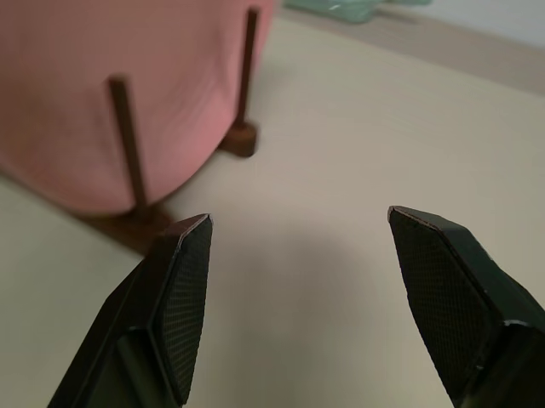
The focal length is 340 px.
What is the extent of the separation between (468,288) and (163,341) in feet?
0.19

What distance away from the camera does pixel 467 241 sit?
0.07 meters

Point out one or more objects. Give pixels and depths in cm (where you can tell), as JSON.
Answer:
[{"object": "pink plate", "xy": [102, 85]}, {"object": "rack peg", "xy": [128, 137], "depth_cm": 12.8}]

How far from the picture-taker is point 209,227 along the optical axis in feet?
0.33

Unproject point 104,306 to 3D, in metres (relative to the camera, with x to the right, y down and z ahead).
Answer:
(-0.031, 0.020, 0.064)

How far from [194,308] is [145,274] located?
0.055ft

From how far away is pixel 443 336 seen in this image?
7.2 cm

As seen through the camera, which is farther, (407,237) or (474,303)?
(407,237)

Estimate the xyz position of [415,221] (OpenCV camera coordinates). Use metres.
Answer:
(0.038, 0.005, 0.087)

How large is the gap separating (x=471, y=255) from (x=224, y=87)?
18.3 centimetres

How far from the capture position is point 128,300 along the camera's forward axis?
0.06 meters

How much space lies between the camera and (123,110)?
118 mm

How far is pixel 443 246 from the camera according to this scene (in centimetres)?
7.2

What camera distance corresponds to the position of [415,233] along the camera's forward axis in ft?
0.28

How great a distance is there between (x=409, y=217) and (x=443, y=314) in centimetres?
2.8

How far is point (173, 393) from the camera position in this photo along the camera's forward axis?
6.7cm

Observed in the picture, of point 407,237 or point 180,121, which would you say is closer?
point 407,237
